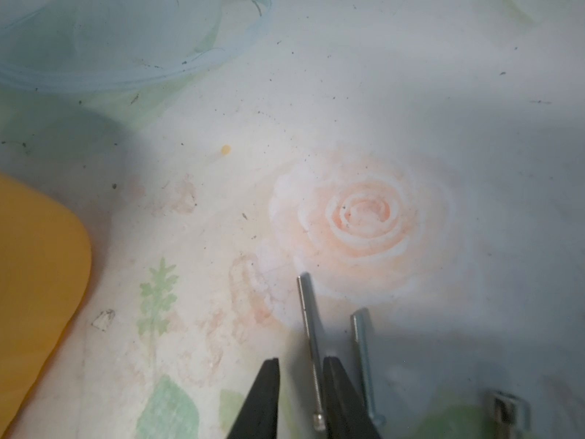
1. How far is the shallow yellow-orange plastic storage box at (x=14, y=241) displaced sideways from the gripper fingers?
111 millimeters to the left, approximately.
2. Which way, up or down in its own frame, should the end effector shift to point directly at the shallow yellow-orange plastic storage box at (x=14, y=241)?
Shift up.
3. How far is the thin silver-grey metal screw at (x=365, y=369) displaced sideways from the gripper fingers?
29 millimeters to the right, approximately.
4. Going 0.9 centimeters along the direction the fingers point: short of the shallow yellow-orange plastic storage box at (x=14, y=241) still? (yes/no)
yes
